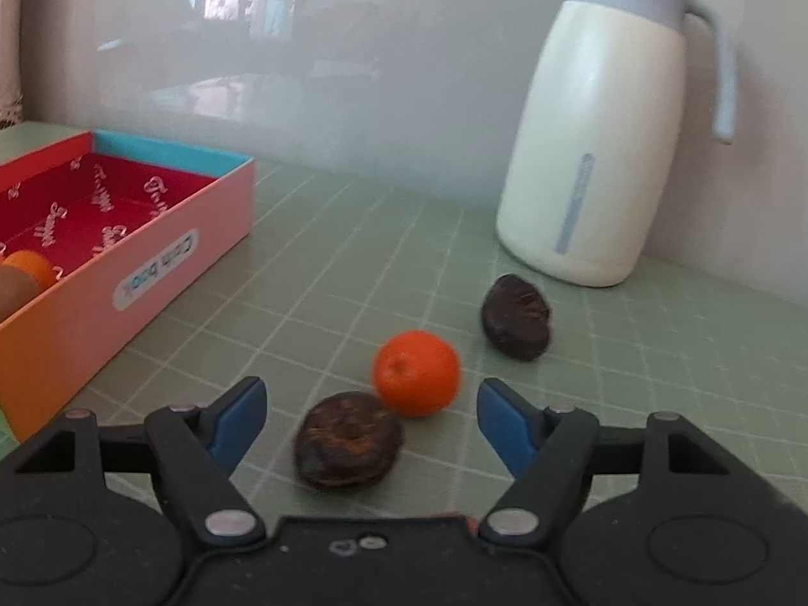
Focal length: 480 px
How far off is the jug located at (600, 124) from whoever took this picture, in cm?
approx. 30.1 cm
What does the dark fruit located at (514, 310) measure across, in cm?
approx. 4.4 cm
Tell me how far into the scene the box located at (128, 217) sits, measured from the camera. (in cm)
approx. 34.4 cm
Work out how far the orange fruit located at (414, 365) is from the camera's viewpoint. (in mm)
approx. 205 mm
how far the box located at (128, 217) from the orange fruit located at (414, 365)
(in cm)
approx. 26.7 cm
